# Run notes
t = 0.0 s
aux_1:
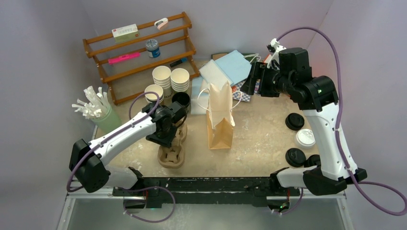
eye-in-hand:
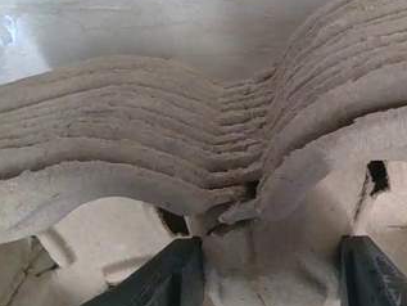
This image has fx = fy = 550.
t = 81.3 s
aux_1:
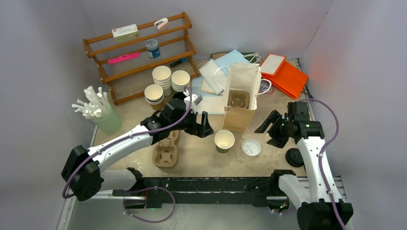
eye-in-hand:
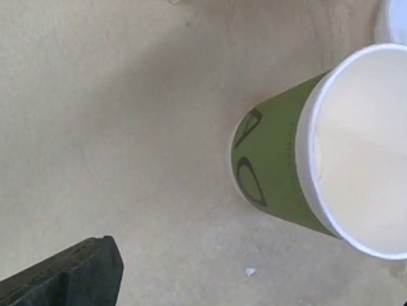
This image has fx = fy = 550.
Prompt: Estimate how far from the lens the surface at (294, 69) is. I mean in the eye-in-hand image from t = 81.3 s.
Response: 13 inches

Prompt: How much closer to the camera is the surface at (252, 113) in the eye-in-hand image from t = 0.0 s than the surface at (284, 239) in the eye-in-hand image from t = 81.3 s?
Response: 7 inches

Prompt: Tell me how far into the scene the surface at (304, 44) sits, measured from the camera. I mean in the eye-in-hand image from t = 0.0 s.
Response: 6 inches

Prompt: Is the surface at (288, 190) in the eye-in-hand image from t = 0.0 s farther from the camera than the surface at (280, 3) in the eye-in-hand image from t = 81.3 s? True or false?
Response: false

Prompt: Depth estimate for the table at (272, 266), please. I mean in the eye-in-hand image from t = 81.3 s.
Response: 12 inches

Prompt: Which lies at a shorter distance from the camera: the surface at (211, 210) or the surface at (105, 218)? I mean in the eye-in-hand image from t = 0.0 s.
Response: the surface at (211, 210)

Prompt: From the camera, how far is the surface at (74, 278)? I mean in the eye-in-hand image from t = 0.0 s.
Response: 8 inches

